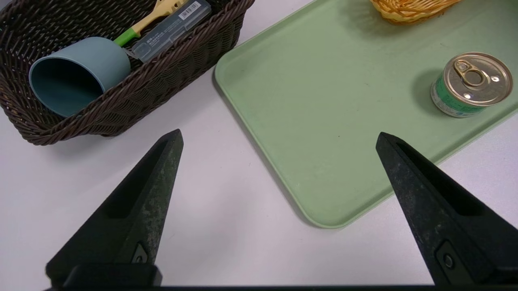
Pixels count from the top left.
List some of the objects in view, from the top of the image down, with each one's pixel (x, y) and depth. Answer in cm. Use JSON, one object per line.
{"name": "dark brown wicker basket", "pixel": [31, 30], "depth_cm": 32.8}
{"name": "gray plastic box", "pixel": [162, 37], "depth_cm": 36.4}
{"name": "blue cup", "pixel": [65, 81], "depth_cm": 30.8}
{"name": "tin can", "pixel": [470, 83], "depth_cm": 27.7}
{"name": "green tray", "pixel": [316, 90], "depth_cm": 33.9}

